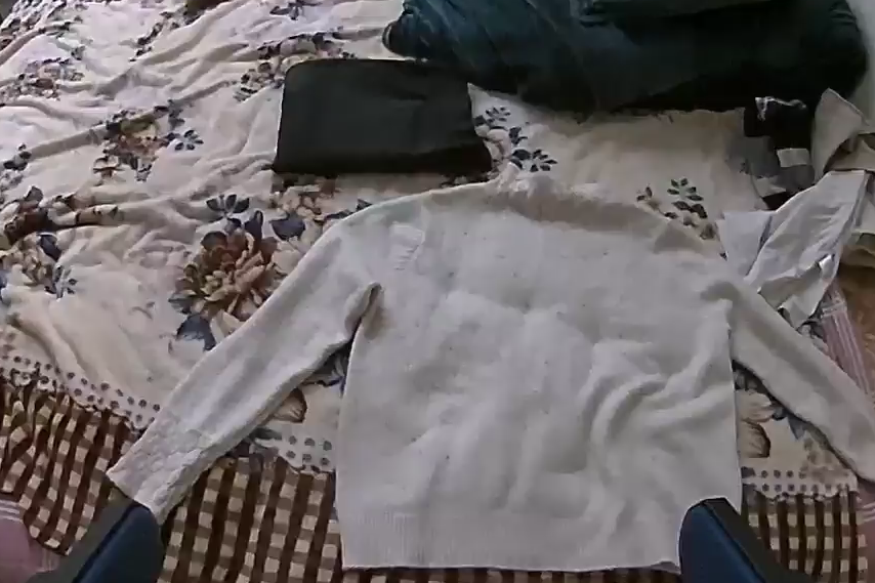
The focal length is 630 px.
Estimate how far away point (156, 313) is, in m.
0.792
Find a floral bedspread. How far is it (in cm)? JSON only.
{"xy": [85, 175], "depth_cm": 92.8}
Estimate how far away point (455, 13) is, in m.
1.051
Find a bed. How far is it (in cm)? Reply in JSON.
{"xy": [24, 195], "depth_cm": 90.9}
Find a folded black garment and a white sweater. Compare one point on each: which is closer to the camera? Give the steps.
Folded black garment: pixel (376, 120), depth ~ 95.6 cm
White sweater: pixel (537, 380), depth ~ 73.3 cm
Depths: 73.3 < 95.6
Answer: white sweater
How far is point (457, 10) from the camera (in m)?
1.053
